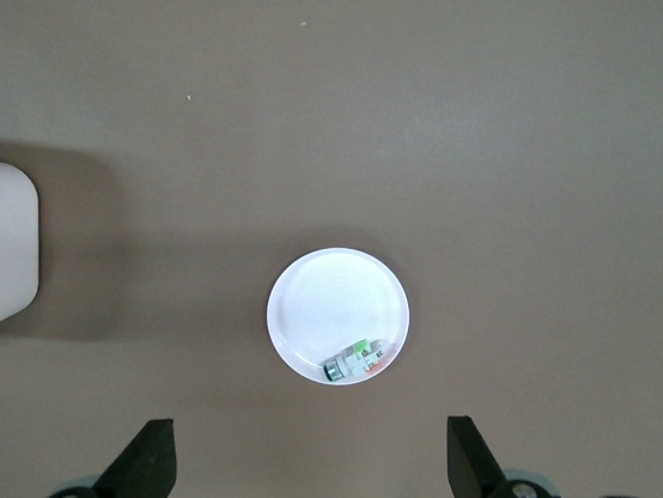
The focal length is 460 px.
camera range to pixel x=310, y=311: 61.2 cm
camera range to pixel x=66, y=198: 60.7 cm
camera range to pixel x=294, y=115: 58.0 cm
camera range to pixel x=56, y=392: 64.9 cm
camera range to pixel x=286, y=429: 64.3 cm
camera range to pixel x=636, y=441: 62.4 cm
